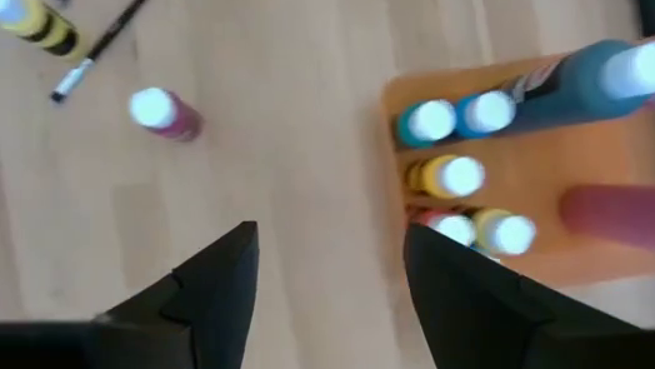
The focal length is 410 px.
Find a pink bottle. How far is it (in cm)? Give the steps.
Position in the image: (643, 217)
Edges: (629, 243), (631, 186)
Size in the image = √((631 - 629)² + (243 - 186)²) = 57 px
Actual size ≈ 4.5 cm
Depth = focal length · actual size / size in the image = 410 · 4.5 / 57 = 32.4 cm
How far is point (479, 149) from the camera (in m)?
0.38
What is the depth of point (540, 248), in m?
0.38
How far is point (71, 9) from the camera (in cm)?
37.3
